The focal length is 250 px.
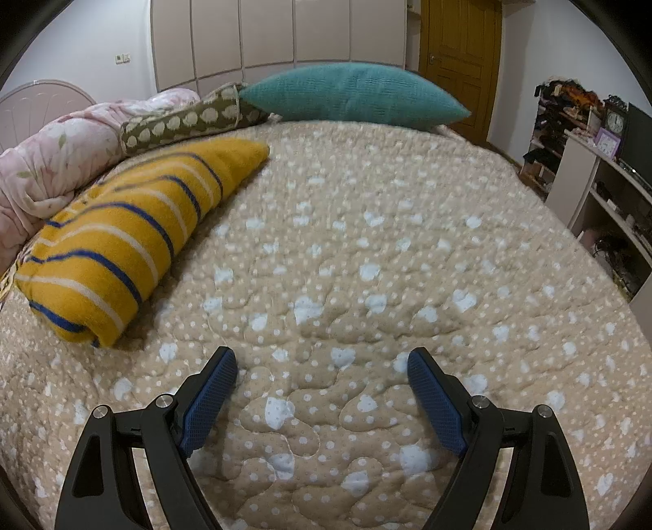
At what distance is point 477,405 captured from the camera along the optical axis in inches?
2.58

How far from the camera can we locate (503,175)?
27.6 centimetres

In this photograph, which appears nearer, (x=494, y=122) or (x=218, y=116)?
(x=218, y=116)

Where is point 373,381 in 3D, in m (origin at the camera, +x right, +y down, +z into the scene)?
(0.024, 0.047, 0.108)

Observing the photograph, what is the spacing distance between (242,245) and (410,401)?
14.7 cm

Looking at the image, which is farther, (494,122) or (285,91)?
(494,122)

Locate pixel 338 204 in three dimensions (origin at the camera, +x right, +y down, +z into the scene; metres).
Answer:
(0.014, -0.067, 0.213)

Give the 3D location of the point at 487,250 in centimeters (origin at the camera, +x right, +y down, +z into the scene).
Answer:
(13.2, -2.4, 16.6)

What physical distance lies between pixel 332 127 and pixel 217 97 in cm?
26.9

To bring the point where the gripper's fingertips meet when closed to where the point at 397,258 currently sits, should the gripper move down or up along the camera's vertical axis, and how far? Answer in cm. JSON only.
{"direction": "up", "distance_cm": 5.1}

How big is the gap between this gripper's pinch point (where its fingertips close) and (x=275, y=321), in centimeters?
3.0

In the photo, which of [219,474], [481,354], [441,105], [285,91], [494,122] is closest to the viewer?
[219,474]

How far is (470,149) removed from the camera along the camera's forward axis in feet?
1.00

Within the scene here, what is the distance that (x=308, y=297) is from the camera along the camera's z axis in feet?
0.47

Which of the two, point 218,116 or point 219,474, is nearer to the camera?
point 219,474

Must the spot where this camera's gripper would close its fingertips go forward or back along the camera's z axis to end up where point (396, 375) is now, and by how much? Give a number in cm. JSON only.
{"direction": "back", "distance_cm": 2.0}

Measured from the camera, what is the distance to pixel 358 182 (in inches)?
9.66

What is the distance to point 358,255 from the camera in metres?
0.17

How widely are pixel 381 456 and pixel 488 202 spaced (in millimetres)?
263

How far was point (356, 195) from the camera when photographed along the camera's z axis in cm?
22.4

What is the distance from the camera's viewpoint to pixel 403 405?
98 millimetres

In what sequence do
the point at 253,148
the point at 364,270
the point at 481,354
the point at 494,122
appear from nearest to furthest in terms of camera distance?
1. the point at 481,354
2. the point at 364,270
3. the point at 253,148
4. the point at 494,122

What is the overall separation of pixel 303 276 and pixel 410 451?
114mm

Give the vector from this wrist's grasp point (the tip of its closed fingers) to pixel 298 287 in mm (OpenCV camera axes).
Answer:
(-15, -33, 19)

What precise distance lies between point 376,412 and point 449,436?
0.128 feet

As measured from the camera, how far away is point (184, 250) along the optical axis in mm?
173

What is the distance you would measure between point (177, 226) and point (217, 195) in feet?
0.19
